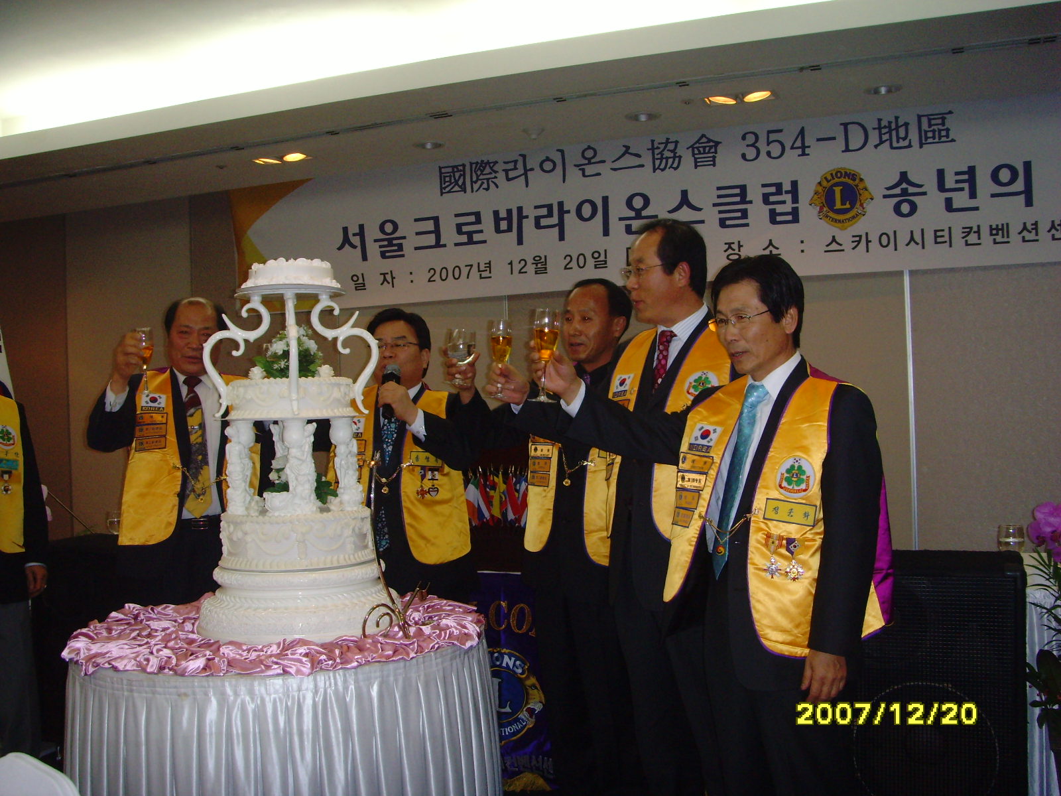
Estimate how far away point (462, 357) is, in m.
3.39
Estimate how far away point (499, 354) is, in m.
2.92
